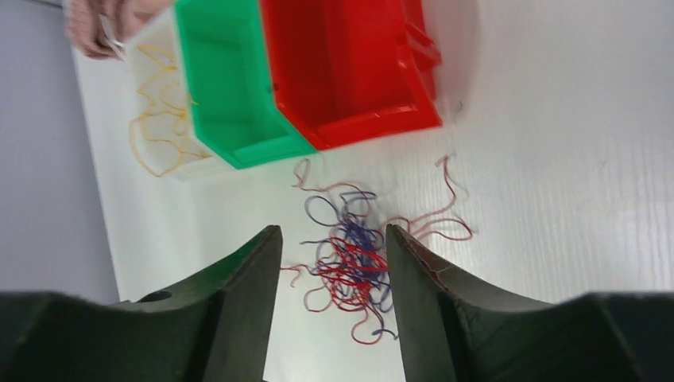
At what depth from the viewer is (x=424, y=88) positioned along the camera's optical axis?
0.775 feet

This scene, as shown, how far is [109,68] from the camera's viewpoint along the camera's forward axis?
61.5 cm

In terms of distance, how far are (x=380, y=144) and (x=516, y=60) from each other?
12.7 centimetres

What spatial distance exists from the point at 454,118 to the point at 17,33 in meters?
0.84

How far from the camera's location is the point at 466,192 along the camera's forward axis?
28.4 cm

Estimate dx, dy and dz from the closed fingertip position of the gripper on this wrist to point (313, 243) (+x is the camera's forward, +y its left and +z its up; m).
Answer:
(0.238, 0.023, -0.041)

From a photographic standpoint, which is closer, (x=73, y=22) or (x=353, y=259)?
(x=353, y=259)

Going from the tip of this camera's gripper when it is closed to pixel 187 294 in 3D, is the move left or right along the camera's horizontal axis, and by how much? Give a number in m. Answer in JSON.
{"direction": "left", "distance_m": 0.031}

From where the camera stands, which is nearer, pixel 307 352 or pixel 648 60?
pixel 648 60

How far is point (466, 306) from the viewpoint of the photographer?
63mm

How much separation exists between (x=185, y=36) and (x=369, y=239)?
0.922 ft

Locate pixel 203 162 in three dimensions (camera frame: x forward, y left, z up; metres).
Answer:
(0.418, 0.160, 0.036)

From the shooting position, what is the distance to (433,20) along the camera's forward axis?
280 millimetres

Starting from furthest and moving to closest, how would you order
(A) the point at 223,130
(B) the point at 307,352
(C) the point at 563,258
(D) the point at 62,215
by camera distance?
(D) the point at 62,215 > (B) the point at 307,352 > (A) the point at 223,130 > (C) the point at 563,258

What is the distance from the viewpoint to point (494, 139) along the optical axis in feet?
0.87

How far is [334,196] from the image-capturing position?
1.188ft

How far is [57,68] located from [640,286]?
38.12 inches

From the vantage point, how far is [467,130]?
0.907ft

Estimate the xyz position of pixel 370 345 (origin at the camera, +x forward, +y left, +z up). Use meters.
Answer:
(0.361, -0.037, -0.162)

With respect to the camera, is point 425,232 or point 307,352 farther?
point 307,352

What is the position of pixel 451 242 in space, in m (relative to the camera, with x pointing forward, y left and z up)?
(0.297, -0.100, -0.043)

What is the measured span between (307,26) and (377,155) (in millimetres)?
135

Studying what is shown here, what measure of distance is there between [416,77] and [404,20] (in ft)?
0.12

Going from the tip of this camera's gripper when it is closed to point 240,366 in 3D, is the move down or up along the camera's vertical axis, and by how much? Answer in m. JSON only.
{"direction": "down", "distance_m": 0.029}

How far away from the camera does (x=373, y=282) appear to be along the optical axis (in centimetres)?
34.6

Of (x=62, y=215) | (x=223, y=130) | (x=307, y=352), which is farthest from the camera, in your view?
(x=62, y=215)

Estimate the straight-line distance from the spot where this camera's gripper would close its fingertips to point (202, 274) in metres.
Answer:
0.07
